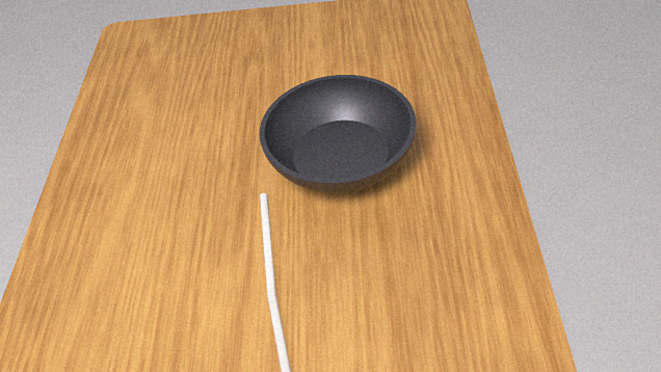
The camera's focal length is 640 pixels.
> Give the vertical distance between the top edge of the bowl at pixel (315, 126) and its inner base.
2.6 cm
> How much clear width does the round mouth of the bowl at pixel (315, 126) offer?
9.4 cm
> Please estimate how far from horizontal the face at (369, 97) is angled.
62 deg
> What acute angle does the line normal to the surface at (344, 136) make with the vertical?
0 deg
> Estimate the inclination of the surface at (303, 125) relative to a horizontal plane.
45 deg
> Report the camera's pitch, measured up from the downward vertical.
42 deg
